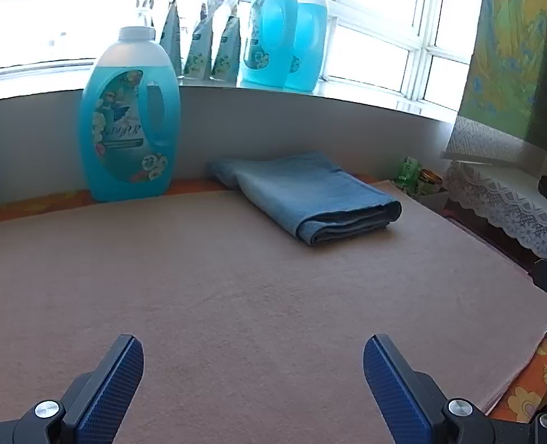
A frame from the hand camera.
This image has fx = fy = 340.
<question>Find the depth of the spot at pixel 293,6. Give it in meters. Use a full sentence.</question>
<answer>Seen from the camera, the spot at pixel 293,6 lies at a depth of 0.687 meters.</answer>
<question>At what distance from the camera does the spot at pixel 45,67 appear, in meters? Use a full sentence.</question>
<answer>Along the camera's viewing axis, the spot at pixel 45,67 is 0.955 meters out.</answer>
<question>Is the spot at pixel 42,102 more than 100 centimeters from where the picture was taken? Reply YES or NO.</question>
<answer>NO</answer>
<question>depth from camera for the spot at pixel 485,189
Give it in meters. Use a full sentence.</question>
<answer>The spot at pixel 485,189 has a depth from the camera of 1.035 meters.</answer>
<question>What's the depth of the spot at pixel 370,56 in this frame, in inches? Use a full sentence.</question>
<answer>The distance from the camera to the spot at pixel 370,56 is 68.7 inches.</answer>
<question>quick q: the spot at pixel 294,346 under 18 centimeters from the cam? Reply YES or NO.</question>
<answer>NO</answer>
